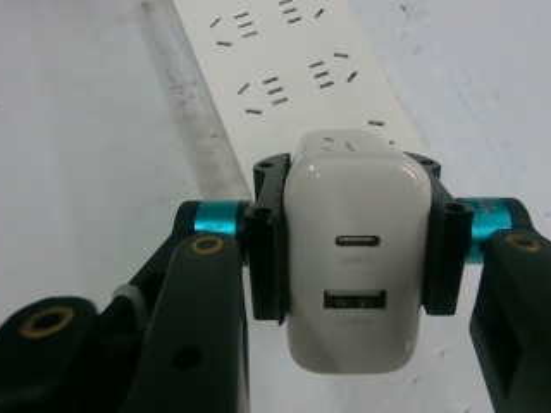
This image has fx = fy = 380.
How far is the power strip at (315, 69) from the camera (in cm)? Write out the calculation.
Actual size ≈ 8.6 cm
Endpoints: (217, 109), (369, 48)
Apparent size = √((369 - 217)² + (109 - 48)²) = 164 px
Distance from the camera = focal length · actual size / apparent size = 380 · 8.6 / 164 = 19.9 cm
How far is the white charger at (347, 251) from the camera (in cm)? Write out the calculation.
Actual size ≈ 3.1 cm
Endpoints: (290, 251), (422, 251)
Apparent size = 422 - 290 = 132 px
Distance from the camera = focal length · actual size / apparent size = 380 · 3.1 / 132 = 8.9 cm
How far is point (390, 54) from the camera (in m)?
0.233
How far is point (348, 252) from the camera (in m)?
0.087
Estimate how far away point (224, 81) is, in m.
0.188
